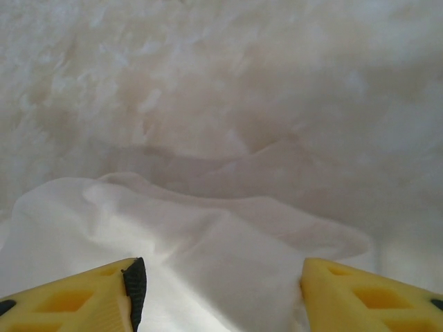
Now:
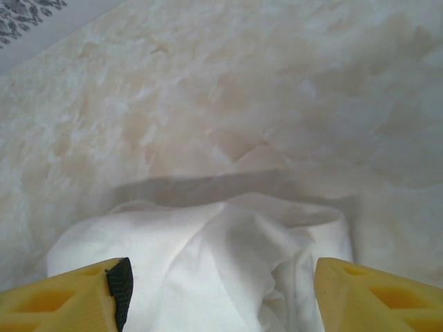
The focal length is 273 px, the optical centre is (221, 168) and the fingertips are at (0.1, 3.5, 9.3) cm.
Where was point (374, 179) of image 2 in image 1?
[419, 206]
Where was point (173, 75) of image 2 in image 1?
[189, 32]
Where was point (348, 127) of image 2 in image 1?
[398, 138]
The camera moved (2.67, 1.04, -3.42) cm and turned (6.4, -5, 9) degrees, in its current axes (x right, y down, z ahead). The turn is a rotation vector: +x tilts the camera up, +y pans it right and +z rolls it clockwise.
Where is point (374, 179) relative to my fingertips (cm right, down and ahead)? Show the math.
Same point in image 1: (419, 206)
Lens distortion: small
Corrected for the turn = (419, 206) rotated by (-6.4, 5, -9) degrees = (468, 205)
Parallax in x = 468 − 374 = 94 px
Pixels from centre = 468 − 221 = 247 px
Depth = (focal length × move right − pixels from centre × move ahead) ÷ parallax = (273 × 2.67 − 247 × (-3.42)) ÷ 94 = (728.91 − (-844.74)) ÷ 94 = 1573.65 ÷ 94 = 16.7 cm
Right of the camera = (x − centre x) × depth ÷ focal length = (374 − 221) × 16.7 ÷ 273 = 9.4 cm
Down from the camera = (y − centre y) × depth ÷ focal length = (179 − 168) × 16.7 ÷ 273 = 0.7 cm
From the fingertips = (right, down, depth) − fingertips = (9.4, 0.7, 16.7) − (0.1, 3.5, 9.3) = (9.3, -2.8, 7.4) cm
If I closed now, would that point be between the fingertips? no
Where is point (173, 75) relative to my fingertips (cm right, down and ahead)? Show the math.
Same point in image 1: (189, 32)
Lens distortion: small
Corrected for the turn = (189, 32) rotated by (-6.4, 5, -9) degrees = (196, 74)
Parallax in x = 196 − 173 = 23 px
Pixels from centre = 196 − 221 = -25 px
Depth = (focal length × move right − pixels from centre × move ahead) ÷ parallax = (273 × 2.67 − (-25) × (-3.42)) ÷ 23 = (728.91 − 85.5) ÷ 23 = 643.41 ÷ 23 = 28.0 cm
Right of the camera ≈ -5.0 cm
Down from the camera ≈ -9.7 cm
From the fingertips = (right, down, depth) − fingertips = (-5.0, -9.7, 28.0) − (0.1, 3.5, 9.3) = (-5.1, -13.2, 18.7) cm
If I closed now, would that point be between the fingertips? no
